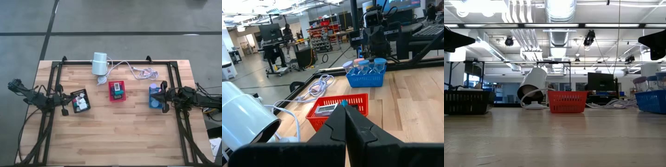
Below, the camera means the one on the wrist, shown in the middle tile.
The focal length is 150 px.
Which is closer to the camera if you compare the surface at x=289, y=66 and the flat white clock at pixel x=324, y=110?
flat white clock at pixel x=324, y=110
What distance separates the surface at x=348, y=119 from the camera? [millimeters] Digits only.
85
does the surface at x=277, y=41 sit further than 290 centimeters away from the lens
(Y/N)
Y.
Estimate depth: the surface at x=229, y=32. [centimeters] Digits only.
496.3
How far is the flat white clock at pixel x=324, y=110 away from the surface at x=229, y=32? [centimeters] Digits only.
597.8
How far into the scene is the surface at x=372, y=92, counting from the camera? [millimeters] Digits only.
551
